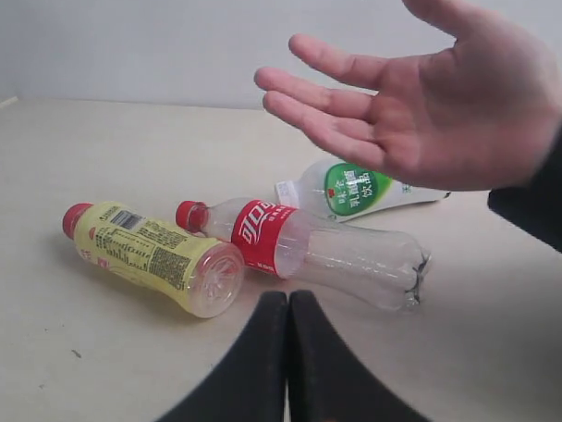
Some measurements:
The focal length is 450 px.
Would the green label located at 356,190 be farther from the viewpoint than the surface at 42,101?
No.
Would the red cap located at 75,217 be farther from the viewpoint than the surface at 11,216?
No.
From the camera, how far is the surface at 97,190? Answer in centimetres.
Maybe 59.7 centimetres.
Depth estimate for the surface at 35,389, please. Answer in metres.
The surface at 35,389 sits about 0.355 metres away.
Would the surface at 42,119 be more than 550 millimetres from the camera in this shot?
Yes.
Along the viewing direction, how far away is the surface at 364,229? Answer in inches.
Around 16.4 inches.
